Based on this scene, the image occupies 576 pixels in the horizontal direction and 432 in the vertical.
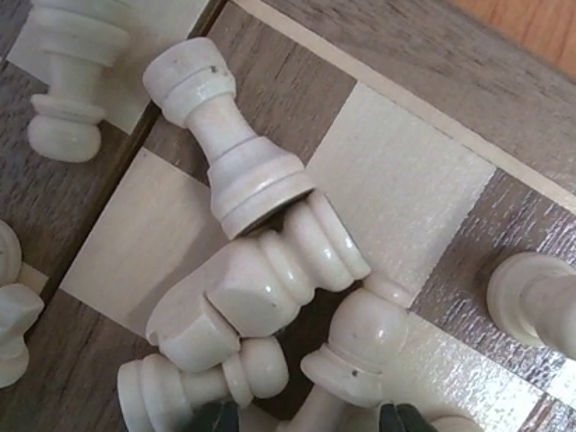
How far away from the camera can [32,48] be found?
0.337 feet

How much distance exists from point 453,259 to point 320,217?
28 mm

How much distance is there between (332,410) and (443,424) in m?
0.022

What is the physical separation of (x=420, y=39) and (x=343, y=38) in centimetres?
1.4

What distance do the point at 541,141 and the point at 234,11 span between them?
0.199ft

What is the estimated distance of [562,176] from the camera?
0.098 metres

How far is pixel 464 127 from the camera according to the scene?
0.324 feet

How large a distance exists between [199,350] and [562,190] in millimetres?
70

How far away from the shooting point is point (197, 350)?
0.292 ft

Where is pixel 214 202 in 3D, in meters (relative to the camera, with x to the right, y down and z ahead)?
(-0.012, -0.002, 0.090)

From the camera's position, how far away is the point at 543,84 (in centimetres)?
9.8

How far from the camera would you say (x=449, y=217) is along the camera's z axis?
0.099m

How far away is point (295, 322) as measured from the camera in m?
0.101

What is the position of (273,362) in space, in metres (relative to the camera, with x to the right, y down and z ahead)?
(-0.002, 0.025, 0.093)

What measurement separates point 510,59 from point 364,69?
2.7cm

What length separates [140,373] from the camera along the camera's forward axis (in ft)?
0.296

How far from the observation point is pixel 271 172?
0.285 feet

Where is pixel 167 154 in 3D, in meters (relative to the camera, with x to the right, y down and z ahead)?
(-0.022, -0.011, 0.102)
